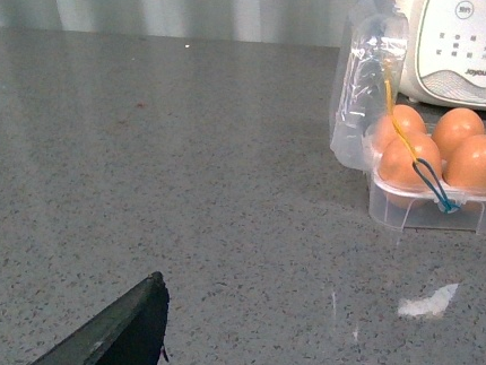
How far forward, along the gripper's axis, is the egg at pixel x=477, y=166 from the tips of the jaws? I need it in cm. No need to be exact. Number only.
19
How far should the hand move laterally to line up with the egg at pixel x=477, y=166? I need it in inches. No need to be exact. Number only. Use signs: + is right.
4
